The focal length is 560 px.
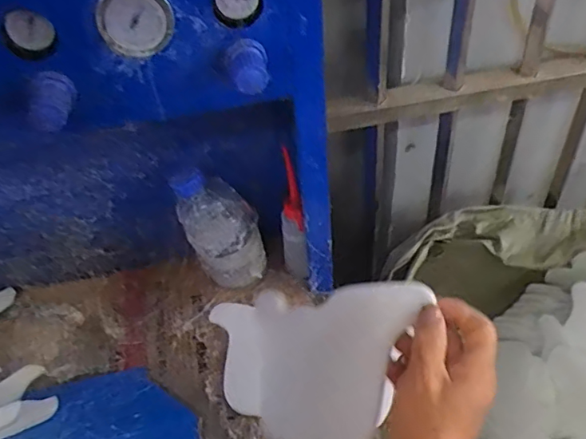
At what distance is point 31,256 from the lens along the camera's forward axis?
71.4 centimetres

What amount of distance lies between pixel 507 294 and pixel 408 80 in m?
0.414

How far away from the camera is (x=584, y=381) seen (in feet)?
2.310

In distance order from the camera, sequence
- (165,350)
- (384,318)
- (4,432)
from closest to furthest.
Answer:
(384,318) < (4,432) < (165,350)

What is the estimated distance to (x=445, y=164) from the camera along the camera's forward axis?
2.513 ft

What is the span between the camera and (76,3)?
43.1 cm

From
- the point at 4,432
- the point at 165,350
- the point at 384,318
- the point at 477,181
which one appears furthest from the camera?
the point at 477,181

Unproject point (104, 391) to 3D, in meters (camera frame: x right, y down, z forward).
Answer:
(-0.215, 0.197, 0.636)

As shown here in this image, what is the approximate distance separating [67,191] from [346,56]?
1.483 ft

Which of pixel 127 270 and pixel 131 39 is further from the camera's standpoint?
pixel 127 270

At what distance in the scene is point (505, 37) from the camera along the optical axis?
2.177ft

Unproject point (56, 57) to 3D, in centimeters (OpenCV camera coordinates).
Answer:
(-19.6, -13.4, 45.9)

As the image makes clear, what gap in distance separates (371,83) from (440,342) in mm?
352

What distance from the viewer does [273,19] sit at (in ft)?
1.491

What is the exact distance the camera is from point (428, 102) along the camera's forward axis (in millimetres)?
680

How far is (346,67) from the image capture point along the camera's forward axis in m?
0.867

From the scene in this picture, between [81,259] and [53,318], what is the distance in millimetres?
82

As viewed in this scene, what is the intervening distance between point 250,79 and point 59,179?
305 millimetres

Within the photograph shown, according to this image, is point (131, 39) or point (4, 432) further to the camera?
point (4, 432)

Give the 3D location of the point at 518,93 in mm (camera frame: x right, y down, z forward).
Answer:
(279, -156, 687)

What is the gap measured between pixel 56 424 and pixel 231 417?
19.5 centimetres

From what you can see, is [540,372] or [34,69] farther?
[540,372]

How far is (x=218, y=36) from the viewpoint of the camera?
1.520 feet
